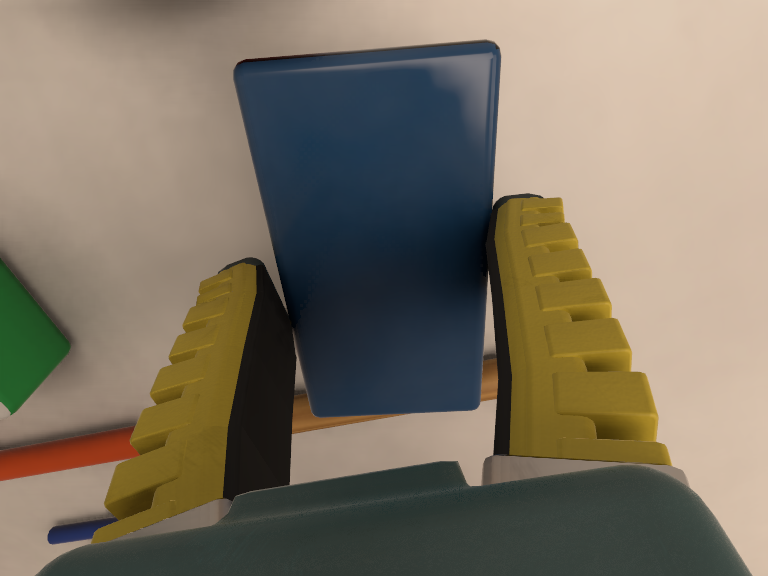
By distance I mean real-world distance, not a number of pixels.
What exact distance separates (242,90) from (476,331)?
0.099 m

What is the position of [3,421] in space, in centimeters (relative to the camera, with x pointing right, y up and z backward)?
(-22.4, -7.9, -26.5)

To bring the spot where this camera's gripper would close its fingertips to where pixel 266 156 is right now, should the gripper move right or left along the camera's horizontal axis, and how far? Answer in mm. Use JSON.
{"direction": "left", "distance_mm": 31}

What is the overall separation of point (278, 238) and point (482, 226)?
0.059 m

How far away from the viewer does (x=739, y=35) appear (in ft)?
0.510

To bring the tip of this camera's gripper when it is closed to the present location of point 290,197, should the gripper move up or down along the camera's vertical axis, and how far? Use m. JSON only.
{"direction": "up", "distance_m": 0.021}

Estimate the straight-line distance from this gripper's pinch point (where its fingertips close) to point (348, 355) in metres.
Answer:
0.034

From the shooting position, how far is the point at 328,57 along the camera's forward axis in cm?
10.7

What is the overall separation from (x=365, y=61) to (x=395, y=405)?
0.382ft

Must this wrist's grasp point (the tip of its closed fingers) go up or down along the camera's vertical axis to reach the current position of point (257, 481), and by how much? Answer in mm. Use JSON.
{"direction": "down", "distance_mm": 39}

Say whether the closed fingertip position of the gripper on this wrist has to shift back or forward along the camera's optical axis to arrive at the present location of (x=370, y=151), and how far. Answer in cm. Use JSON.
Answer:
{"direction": "back", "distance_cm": 2.3}

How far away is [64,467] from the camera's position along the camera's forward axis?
259mm

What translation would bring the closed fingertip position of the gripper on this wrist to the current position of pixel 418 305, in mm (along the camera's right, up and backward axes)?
(11, -10, -4)

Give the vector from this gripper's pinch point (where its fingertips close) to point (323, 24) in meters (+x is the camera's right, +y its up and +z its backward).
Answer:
(-0.021, 0.086, -0.014)

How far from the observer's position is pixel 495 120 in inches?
4.51

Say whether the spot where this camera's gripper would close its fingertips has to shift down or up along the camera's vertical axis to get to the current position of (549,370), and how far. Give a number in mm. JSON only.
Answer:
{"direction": "down", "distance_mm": 17}

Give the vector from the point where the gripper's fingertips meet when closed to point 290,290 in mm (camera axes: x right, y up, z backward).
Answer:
(-29, -5, -1)

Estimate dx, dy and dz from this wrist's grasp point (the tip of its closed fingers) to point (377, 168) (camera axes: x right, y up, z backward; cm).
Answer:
(-0.2, 2.8, 2.0)

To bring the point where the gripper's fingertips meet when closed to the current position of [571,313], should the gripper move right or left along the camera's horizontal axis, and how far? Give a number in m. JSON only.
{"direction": "right", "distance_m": 0.035}

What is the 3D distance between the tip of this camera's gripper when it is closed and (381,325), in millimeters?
18
